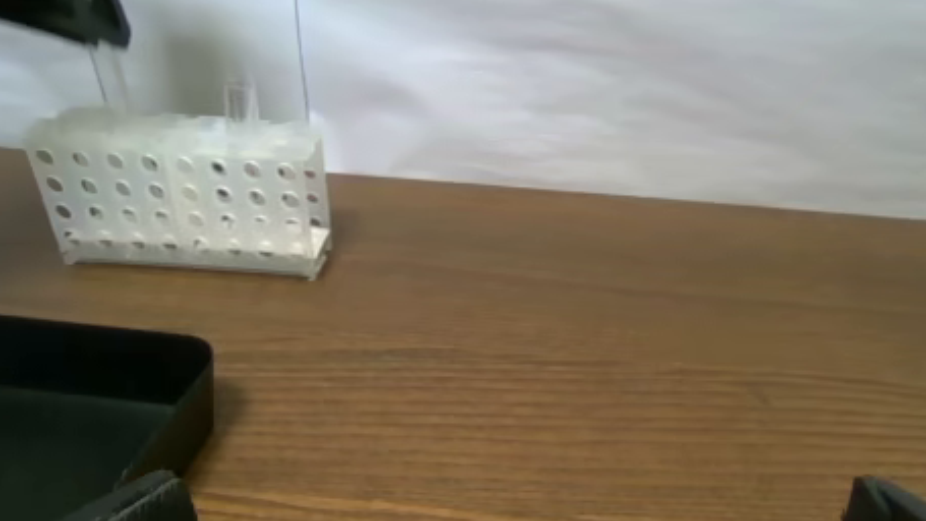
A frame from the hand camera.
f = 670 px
Query: Sideways, where's the black tray near (27, 410) compared to the fingertips?
1: 25.5 centimetres right
2: 25.5 centimetres left
Result: 2
Query: my fingertips and the translucent white rack near (178, 192): how far apart?
1: 42.2 centimetres
2: 23.5 centimetres
Result: 1
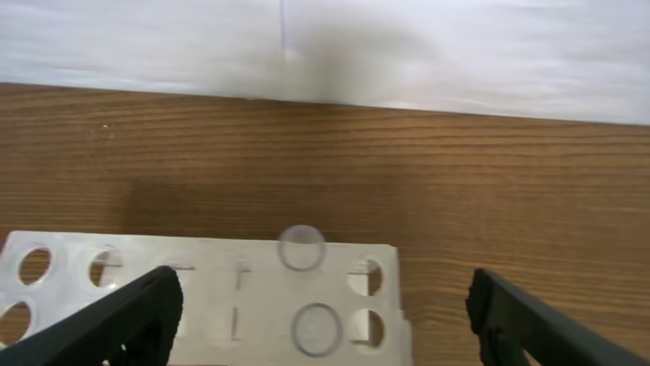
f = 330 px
Query: Sideways, where's the translucent white rack near (278, 304) compared to the fingertips?
1: 2.1 centimetres right
2: 2.1 centimetres left
Result: 2
